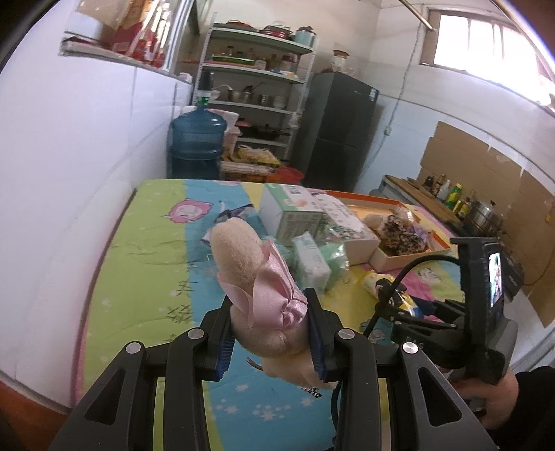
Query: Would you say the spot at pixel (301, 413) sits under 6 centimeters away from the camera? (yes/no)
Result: no
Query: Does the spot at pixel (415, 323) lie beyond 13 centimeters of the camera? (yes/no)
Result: yes
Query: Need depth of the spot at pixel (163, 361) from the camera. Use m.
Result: 0.06 meters
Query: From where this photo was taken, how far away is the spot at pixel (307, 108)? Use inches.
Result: 79 inches
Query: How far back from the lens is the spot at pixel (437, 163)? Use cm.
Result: 135 centimeters
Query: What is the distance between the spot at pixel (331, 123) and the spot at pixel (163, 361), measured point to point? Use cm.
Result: 219 centimeters
